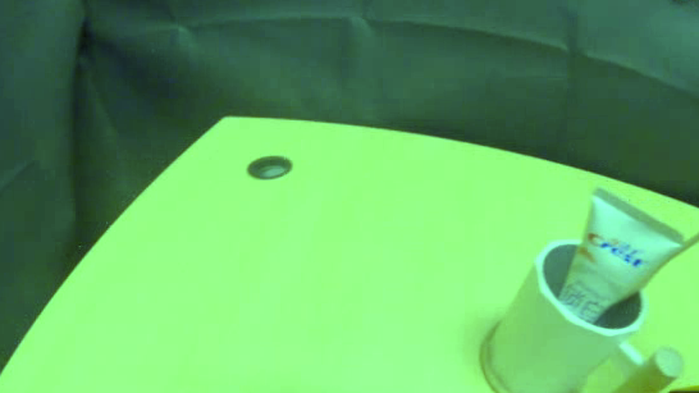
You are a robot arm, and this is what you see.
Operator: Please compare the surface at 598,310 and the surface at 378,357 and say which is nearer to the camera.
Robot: The surface at 598,310.
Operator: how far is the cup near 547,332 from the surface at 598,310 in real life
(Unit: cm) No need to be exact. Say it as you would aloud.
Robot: Three centimetres.
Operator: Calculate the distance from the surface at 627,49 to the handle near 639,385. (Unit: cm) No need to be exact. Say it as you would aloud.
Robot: Fifty-one centimetres.
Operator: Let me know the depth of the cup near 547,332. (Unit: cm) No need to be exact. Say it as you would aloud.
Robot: Twenty centimetres.
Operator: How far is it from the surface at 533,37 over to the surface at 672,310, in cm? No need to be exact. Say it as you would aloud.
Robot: Forty-two centimetres.
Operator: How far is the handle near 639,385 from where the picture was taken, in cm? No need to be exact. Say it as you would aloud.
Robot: Seventeen centimetres.
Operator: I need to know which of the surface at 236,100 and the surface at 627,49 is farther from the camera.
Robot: The surface at 236,100.
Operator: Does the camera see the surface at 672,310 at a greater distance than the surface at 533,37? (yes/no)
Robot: No.
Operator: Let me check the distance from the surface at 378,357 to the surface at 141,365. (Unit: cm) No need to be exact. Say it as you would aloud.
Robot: Eighteen centimetres.
